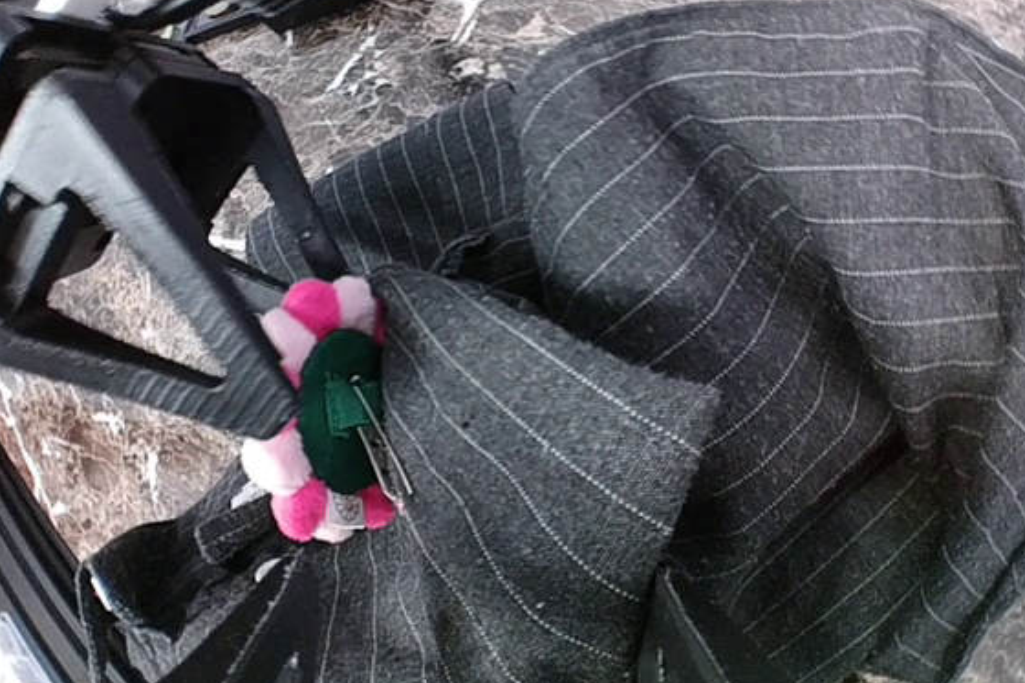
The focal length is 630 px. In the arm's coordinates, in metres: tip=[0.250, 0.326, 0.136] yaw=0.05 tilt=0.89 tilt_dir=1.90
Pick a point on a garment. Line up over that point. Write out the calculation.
Garment: pixel (723, 282)
Spot straight below the gripper: (483, 586)
Error right in the picture ≈ 0.046 m
Error up in the picture ≈ 0.061 m
Picture right, in the arm's axes = (cos(yaw), sin(yaw)) = (cos(0.05), sin(0.05)) = (0.999, 0.050)
Picture up, in the arm's axes = (-sin(yaw), cos(yaw)) = (-0.050, 0.999)
Move = error right · picture right + error up · picture up = 0.046 · (0.999, 0.050) + 0.061 · (-0.050, 0.999) = (0.043, 0.063) m
Goal = tip + move = (0.250, 0.326) + (0.043, 0.063) = (0.293, 0.389) m
Distance to move = √(0.043² + 0.063²) = 0.076 m
Already lined up (within 0.02 m)? 0.076 ≥ 0.02, so no
